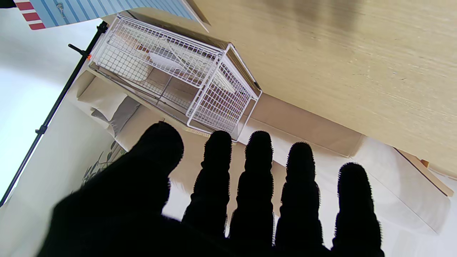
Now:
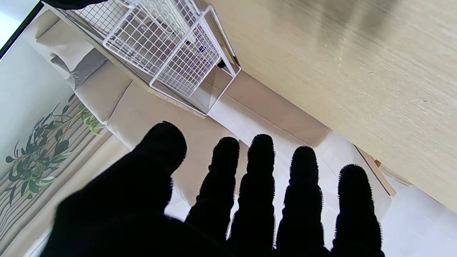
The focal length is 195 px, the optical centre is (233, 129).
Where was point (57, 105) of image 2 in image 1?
[101, 154]
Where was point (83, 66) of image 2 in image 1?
[119, 115]
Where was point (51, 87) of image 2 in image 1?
[93, 137]
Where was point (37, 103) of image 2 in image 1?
[83, 153]
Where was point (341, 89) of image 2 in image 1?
[373, 97]
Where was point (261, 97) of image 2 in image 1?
[286, 115]
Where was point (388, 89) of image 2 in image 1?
[425, 91]
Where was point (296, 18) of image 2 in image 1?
[317, 43]
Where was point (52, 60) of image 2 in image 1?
[92, 114]
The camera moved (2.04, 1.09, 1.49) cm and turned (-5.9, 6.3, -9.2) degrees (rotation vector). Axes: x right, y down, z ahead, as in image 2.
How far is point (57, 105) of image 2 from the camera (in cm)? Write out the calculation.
In image 1: (101, 154)
Lens distortion: small
Without the rotation = (101, 154) rotated by (5.9, -6.3, 9.2) degrees = (67, 110)
Parallax in x = 67 - 57 = 10 px
Pixels from centre = 67 - 233 = -166 px
Depth = (focal length * move right - pixels from centre * move ahead) / parallax = (195 * 2.04 - (-166) * 1.49) / 10 = (397.8 - (-247.34)) / 10 = 645.14 / 10 = 64.5 cm
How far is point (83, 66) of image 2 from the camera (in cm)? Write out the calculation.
In image 1: (119, 115)
Lens distortion: small
Without the rotation = (119, 115) rotated by (5.9, -6.3, 9.2) degrees = (92, 71)
Parallax in x = 92 - 83 = 9 px, too small to triangulate
Depth by eye ~ 67.3 cm
